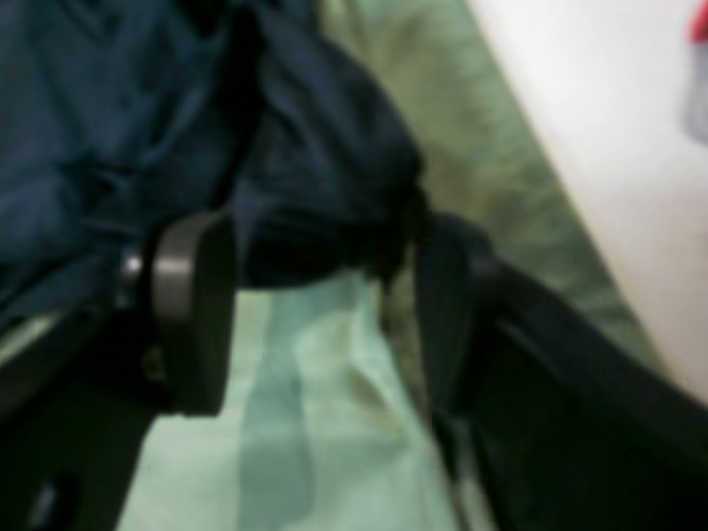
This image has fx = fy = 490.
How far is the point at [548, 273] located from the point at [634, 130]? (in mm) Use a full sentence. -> In the real scene, the point at [548, 273] and the point at [634, 130] are separated by 47 mm, point to point.
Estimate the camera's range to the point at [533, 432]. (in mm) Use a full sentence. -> Measured from the camera, the point at [533, 432] is 75 mm away.
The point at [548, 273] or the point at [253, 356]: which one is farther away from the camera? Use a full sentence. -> Looking at the point at [548, 273] and the point at [253, 356], the one further back is the point at [253, 356].
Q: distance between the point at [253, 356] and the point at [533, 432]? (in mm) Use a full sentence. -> A string stretched from the point at [253, 356] to the point at [533, 432] would measure 102 mm.
